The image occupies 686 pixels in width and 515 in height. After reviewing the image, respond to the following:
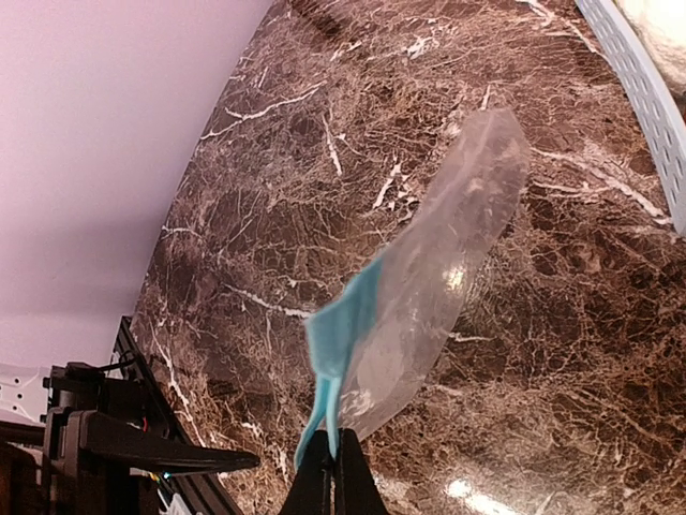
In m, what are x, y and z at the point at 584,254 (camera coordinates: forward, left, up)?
(0.168, -0.137, 0.002)

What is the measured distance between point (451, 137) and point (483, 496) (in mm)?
234

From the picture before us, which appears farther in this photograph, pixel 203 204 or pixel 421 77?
pixel 203 204

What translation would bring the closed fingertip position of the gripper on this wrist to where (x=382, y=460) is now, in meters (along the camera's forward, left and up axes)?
(0.120, -0.032, -0.080)

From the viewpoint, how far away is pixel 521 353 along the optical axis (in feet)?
0.586

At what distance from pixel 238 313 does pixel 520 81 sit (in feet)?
1.057

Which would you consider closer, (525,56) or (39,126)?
(525,56)

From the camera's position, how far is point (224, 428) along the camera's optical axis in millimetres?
326

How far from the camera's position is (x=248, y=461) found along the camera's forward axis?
14.3cm

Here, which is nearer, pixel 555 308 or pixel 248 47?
pixel 555 308

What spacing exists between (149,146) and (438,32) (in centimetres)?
48.6

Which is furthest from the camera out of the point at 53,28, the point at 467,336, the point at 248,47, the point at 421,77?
the point at 248,47

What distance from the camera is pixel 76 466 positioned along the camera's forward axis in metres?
0.112

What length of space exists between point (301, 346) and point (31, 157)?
51.4cm

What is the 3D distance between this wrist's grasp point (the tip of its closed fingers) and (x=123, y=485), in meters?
0.130

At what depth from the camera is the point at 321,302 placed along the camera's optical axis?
0.942 feet

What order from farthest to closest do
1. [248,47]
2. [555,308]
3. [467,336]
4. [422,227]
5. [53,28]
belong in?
1. [248,47]
2. [53,28]
3. [422,227]
4. [467,336]
5. [555,308]

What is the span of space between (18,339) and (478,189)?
0.700 meters

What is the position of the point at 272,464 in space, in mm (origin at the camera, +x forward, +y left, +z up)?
(273, 50, -172)

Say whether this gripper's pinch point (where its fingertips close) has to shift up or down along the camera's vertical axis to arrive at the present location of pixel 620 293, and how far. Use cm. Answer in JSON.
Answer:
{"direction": "up", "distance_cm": 3.4}

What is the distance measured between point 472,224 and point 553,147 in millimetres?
73

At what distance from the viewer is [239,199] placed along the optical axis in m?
0.415

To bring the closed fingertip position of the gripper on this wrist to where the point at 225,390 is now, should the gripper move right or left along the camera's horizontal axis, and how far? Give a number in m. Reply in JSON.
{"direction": "left", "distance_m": 0.107}

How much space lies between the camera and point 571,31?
193 millimetres

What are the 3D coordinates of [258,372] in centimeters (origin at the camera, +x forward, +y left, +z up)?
(31.3, 6.6, -10.2)

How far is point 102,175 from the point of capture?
0.507 meters

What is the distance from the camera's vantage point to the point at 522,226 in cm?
19.7
